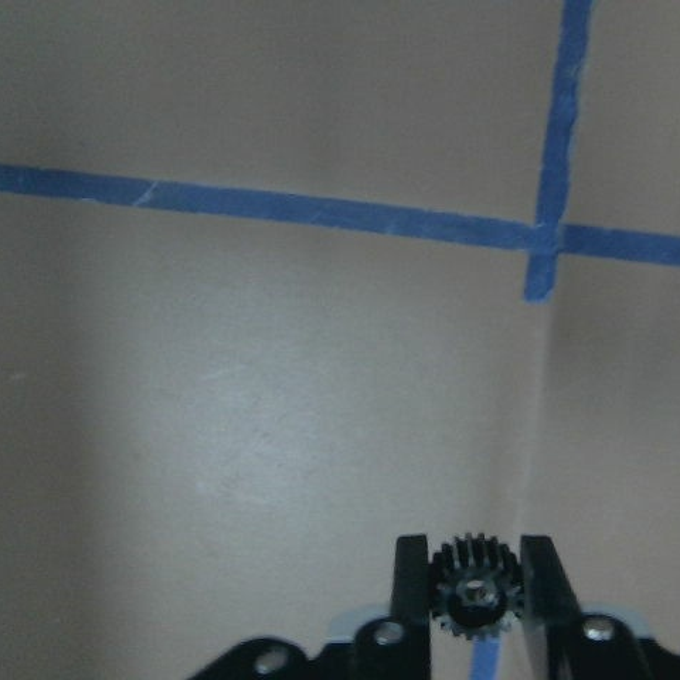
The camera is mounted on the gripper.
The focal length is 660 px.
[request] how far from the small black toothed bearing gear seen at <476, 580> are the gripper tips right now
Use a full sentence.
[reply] From the end effector fingertips to the small black toothed bearing gear seen at <476, 580> it is 0.7 in.
